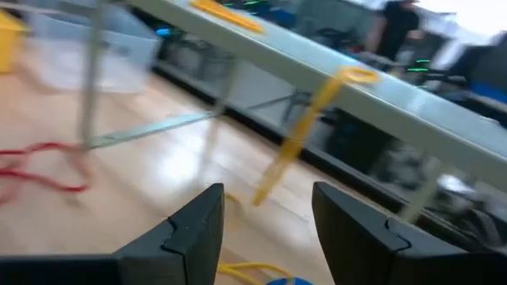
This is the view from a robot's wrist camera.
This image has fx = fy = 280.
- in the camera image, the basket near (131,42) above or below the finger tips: above
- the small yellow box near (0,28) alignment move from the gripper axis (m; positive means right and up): (-0.274, 0.074)
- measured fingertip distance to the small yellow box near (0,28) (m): 0.361
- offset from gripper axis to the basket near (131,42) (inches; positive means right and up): (-6.3, 2.4)
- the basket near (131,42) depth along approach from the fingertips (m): 0.283
